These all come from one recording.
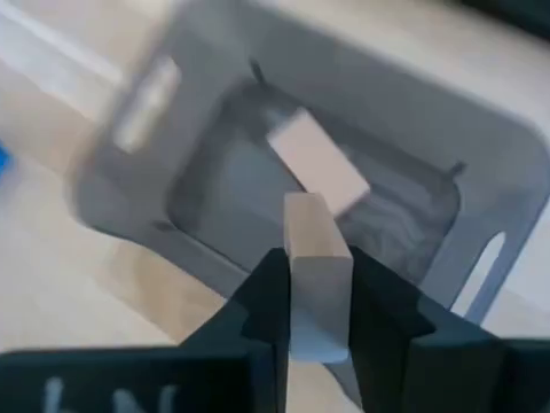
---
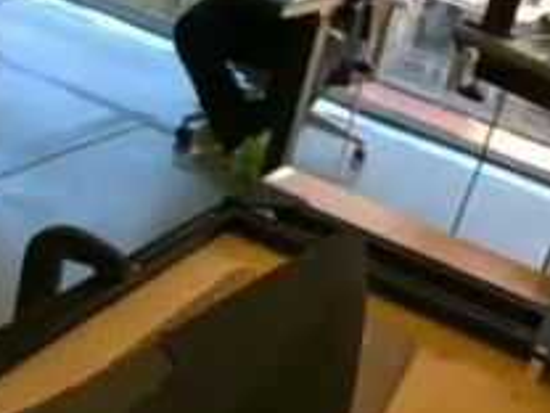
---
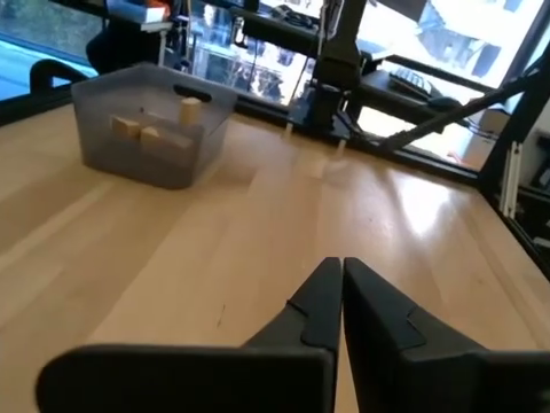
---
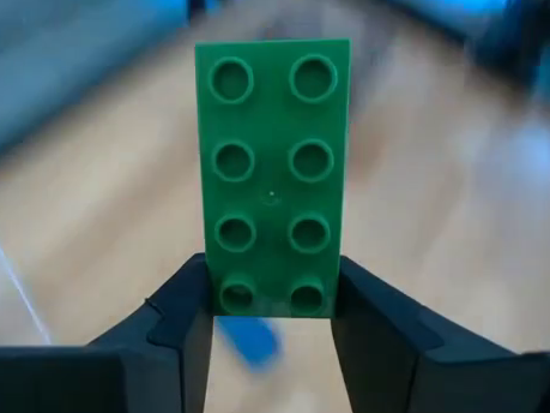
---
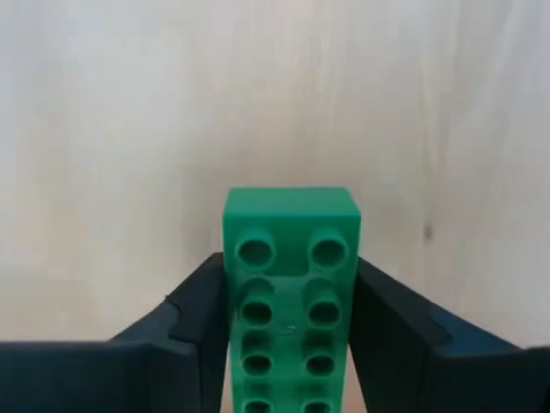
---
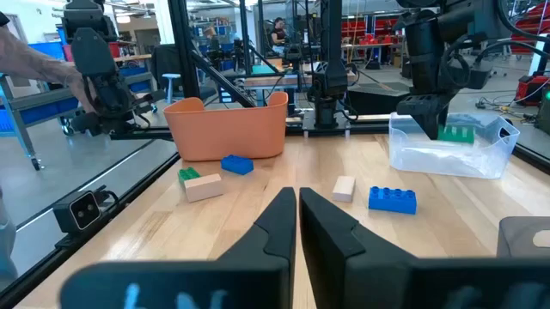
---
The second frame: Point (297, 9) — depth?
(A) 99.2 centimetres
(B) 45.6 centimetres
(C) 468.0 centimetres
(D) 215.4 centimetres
D
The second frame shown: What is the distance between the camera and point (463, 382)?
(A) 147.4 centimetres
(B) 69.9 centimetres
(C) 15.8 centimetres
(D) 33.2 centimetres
B
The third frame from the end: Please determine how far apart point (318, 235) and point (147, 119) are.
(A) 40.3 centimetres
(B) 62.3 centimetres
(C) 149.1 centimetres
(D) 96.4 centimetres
A
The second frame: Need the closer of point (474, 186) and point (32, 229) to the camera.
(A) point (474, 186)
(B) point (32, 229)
B
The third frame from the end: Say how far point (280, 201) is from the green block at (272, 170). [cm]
0.7 centimetres.
